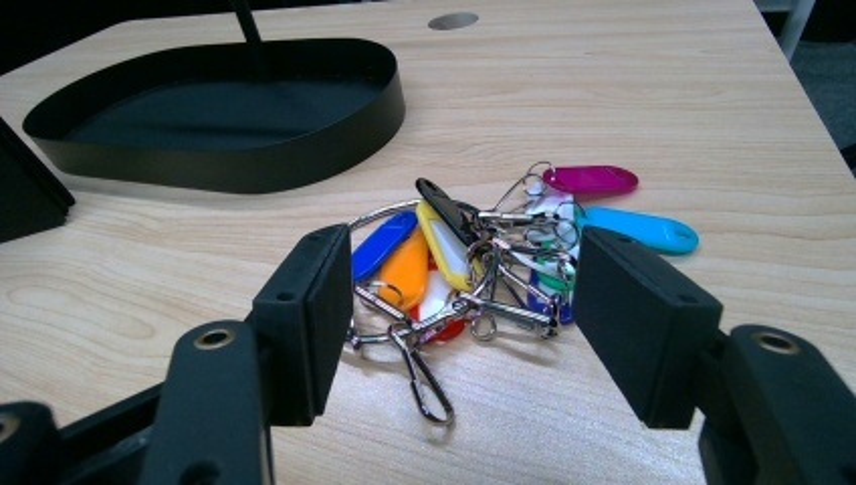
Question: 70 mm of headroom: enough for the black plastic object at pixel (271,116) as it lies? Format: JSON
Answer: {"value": true}

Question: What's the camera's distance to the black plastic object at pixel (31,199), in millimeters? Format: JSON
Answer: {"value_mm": 250}

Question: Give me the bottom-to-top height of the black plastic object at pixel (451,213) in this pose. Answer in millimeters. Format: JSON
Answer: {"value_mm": 25}

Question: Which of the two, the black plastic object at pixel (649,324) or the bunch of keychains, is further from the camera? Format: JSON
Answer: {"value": "bunch of keychains"}

